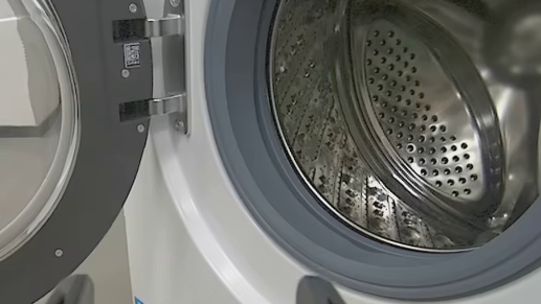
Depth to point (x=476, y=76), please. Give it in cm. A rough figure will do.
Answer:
I'd estimate 70 centimeters.
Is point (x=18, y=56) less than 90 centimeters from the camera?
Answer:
yes
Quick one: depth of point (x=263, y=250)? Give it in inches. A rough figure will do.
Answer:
Estimated at 20 inches.
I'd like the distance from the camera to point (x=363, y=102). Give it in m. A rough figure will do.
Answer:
It's 0.78 meters away.
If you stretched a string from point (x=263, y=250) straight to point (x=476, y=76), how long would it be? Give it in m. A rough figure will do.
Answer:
About 0.37 meters, straight-line.
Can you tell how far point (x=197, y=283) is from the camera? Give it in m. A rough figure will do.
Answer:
Looks like 0.57 meters.
